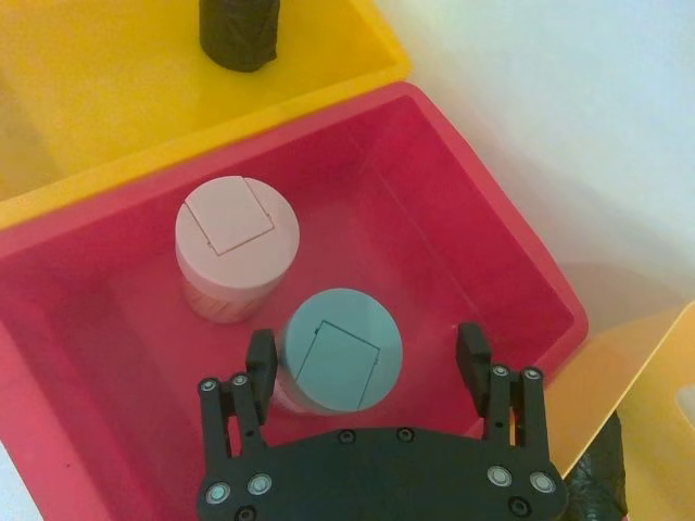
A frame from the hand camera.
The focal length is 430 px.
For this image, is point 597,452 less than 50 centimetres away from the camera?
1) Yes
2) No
1)
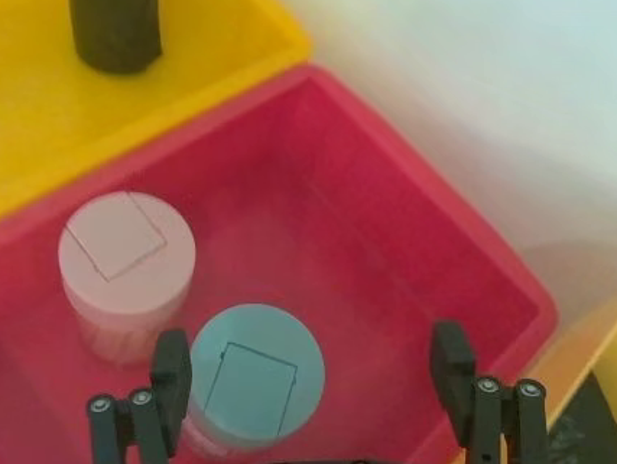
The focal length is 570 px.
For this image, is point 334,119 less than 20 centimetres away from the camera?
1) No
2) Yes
1)
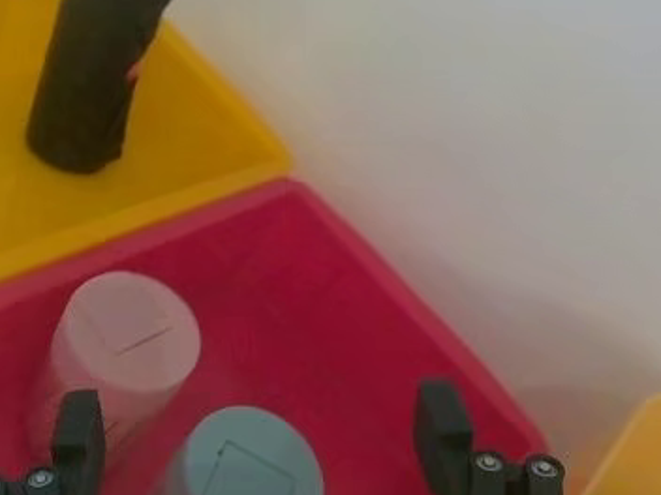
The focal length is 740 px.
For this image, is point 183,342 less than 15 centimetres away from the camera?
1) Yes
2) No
2)
